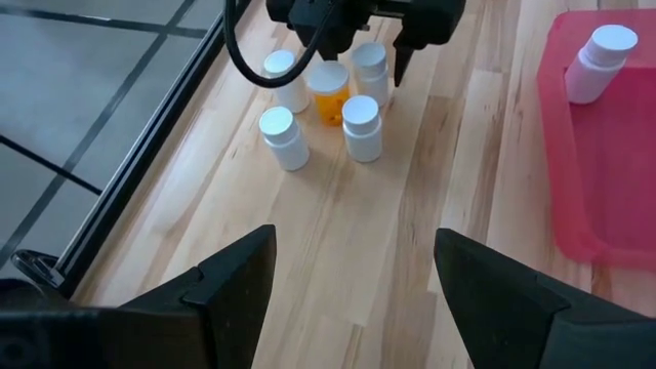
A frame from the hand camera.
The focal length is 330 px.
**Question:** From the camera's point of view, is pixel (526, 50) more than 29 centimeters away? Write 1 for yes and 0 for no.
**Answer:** 1

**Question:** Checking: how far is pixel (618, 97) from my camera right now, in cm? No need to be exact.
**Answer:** 36 centimeters.

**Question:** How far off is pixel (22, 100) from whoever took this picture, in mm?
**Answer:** 1908 millimeters.

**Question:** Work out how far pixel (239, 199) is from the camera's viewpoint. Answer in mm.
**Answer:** 382 millimeters.

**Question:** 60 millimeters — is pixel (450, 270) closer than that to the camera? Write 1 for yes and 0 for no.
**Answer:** 0

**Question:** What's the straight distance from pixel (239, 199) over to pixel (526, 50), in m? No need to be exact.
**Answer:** 0.40 meters.

